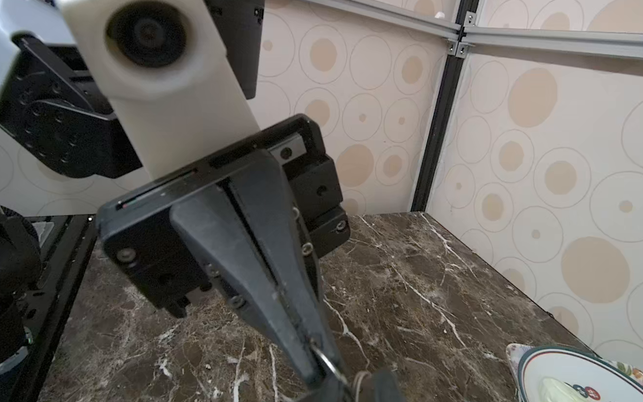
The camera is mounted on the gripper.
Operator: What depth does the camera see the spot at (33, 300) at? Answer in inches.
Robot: Approx. 17.8 in.
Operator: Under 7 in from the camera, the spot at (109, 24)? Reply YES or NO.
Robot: YES.
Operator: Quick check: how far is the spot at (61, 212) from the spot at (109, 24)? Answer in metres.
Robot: Approx. 0.694 m.
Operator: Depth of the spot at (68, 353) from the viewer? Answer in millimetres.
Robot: Approx. 403 mm.
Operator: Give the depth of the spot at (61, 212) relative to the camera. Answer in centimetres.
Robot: Approx. 64.7 cm.
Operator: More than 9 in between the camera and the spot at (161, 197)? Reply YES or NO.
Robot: NO.
